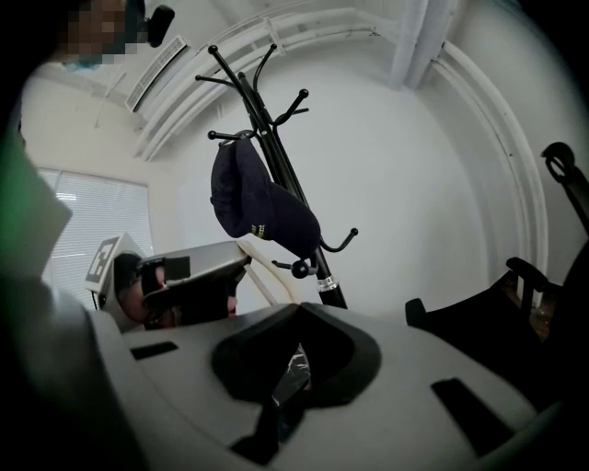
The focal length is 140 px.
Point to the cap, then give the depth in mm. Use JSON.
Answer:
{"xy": [259, 207], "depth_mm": 203}

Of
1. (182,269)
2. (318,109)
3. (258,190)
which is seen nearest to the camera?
(182,269)

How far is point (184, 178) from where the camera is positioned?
1.293 meters

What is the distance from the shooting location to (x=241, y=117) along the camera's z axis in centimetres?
106.6

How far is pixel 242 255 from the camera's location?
12.1 cm

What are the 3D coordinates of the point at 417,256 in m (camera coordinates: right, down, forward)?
(0.773, 0.148, 0.725)

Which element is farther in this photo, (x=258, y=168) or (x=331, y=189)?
(x=331, y=189)

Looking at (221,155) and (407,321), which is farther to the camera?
(407,321)

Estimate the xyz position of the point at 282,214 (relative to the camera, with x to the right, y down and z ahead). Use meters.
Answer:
(-0.022, -0.029, 0.214)

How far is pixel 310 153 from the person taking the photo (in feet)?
2.925

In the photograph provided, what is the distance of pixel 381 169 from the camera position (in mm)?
773

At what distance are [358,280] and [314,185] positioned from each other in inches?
26.98

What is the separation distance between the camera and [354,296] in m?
0.835

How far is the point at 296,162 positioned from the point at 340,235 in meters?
0.585

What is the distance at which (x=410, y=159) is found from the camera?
28.05 inches

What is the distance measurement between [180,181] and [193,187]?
0.318 meters

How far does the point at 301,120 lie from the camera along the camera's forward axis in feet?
2.956

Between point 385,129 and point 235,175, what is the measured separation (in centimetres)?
109.4
